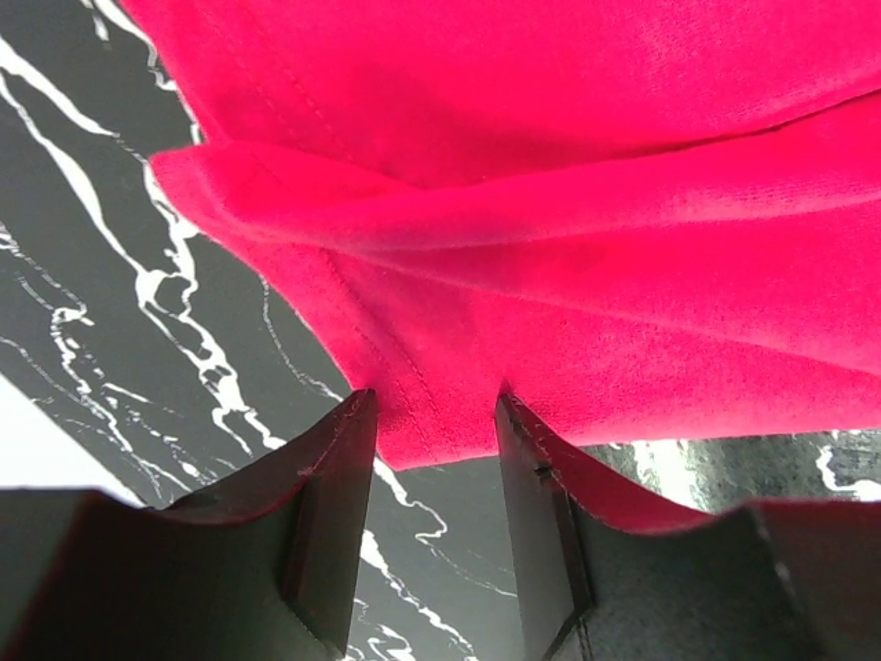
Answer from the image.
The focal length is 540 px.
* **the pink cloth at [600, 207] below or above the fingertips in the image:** Above.
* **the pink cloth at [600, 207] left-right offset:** 31 mm to the right.
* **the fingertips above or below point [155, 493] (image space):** Above.
